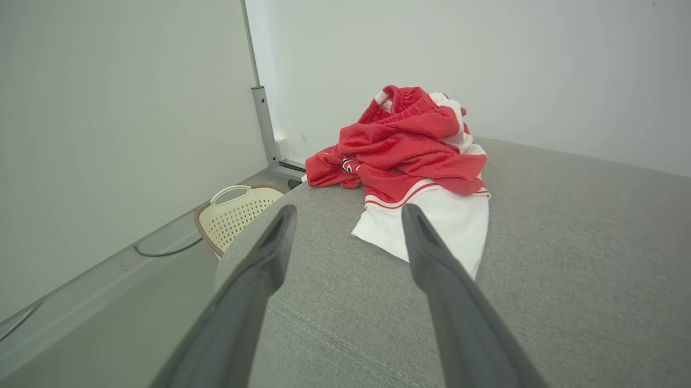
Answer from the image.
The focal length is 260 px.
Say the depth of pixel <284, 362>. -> about 21.4cm
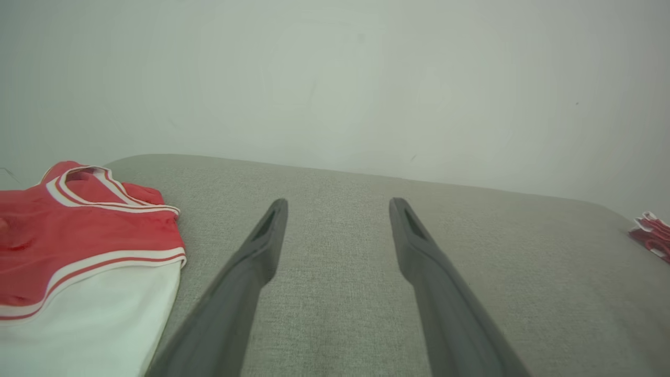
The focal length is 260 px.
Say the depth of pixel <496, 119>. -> about 61.6cm
